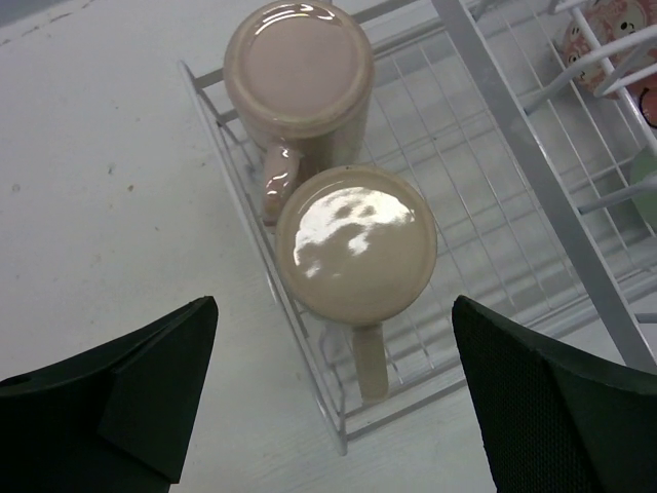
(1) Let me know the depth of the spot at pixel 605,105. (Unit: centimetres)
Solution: 38.1
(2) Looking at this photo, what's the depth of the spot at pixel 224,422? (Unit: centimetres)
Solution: 34.6
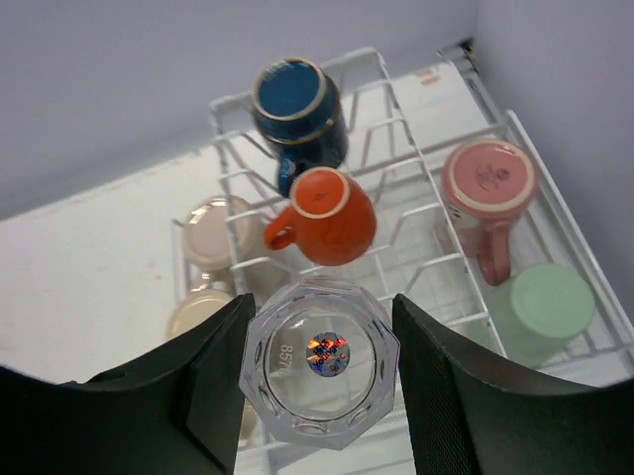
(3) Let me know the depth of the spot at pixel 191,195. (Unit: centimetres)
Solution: 62.2
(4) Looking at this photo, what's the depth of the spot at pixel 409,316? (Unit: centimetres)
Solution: 11.2
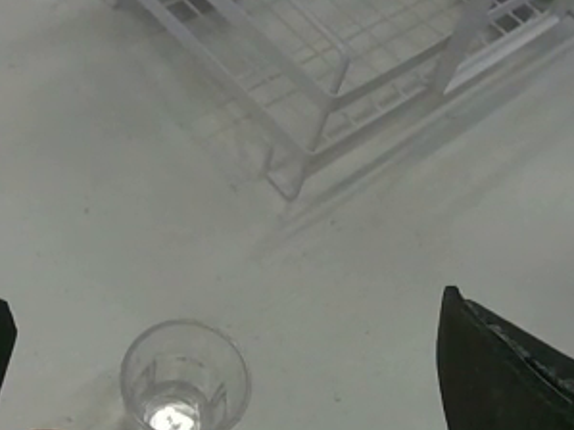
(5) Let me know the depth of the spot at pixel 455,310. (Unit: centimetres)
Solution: 14.0
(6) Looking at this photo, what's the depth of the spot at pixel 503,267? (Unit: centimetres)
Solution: 53.3
